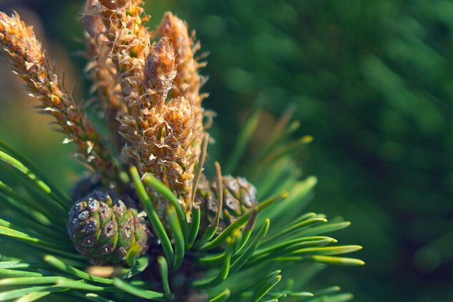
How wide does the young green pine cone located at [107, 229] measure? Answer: 0.012 m
